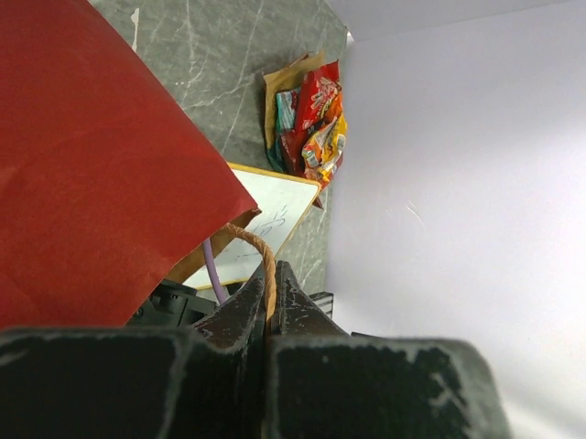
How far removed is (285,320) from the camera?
0.277ft

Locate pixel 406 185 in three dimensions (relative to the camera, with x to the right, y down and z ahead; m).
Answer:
(0.288, -0.092, 0.897)

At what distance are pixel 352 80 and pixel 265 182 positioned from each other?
64.8 cm

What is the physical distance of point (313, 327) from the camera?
0.080 metres

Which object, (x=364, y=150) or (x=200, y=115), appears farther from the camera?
(x=364, y=150)

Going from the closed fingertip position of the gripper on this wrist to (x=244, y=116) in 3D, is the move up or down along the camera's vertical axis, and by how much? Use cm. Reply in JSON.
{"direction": "up", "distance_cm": 20.5}

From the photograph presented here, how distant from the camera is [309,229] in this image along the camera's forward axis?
2.836 feet

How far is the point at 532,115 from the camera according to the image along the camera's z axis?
75.7cm

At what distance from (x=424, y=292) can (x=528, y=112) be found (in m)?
0.460

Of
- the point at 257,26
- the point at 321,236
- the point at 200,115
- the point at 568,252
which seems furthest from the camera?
the point at 321,236

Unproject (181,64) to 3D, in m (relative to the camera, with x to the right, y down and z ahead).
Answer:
(-0.158, -0.226, 0.509)

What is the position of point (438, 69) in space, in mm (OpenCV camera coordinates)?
(356, -372, 867)

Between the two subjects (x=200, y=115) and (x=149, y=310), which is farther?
(x=200, y=115)

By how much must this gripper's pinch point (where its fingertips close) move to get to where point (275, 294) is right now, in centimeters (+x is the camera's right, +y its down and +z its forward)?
(-0.6, 0.2, -4.4)

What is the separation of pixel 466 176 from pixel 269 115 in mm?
486

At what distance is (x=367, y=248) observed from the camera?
0.947 meters

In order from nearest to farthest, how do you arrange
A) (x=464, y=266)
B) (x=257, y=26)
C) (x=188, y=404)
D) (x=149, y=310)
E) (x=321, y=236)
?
1. (x=188, y=404)
2. (x=149, y=310)
3. (x=257, y=26)
4. (x=464, y=266)
5. (x=321, y=236)

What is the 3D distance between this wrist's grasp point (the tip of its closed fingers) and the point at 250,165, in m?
0.526

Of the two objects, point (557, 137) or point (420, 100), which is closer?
point (557, 137)

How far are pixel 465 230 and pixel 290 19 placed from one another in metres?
0.598

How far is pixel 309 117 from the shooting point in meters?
0.642

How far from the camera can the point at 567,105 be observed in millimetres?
725

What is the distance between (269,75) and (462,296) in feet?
2.092

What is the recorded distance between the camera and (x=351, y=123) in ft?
3.241

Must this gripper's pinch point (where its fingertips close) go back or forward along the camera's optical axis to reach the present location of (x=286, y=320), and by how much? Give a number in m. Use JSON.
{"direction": "back", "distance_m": 0.065}

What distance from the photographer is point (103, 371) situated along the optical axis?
33 mm

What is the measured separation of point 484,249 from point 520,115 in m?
0.300
